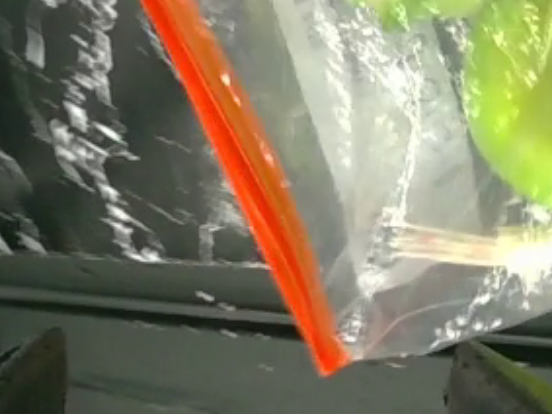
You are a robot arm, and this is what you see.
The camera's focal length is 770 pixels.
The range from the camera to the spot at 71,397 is 53.6 cm.
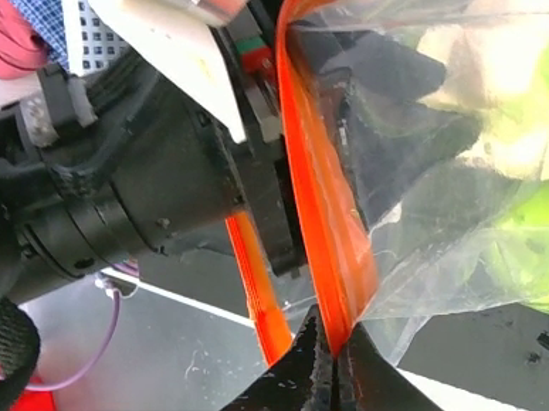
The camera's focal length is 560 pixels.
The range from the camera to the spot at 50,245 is 16.2 cm.
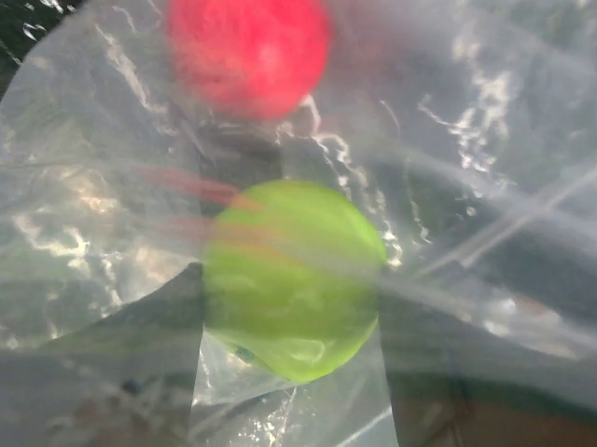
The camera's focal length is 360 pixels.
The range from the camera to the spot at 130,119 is 20.2 cm.
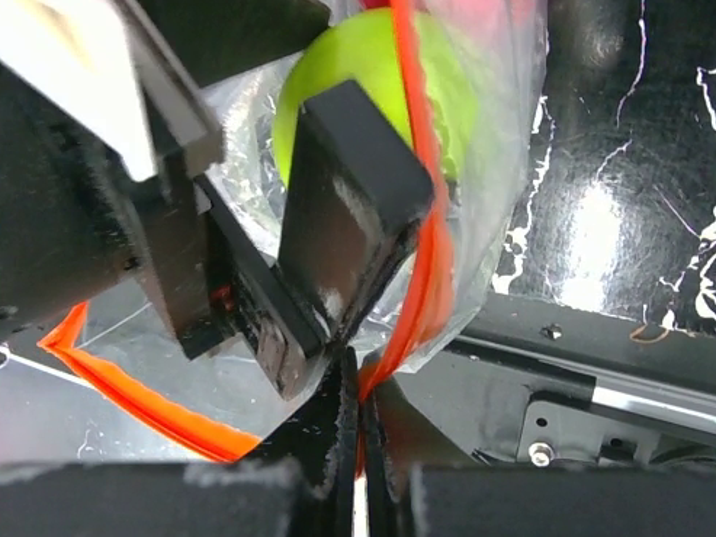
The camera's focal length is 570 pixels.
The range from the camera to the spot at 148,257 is 10.1 cm.
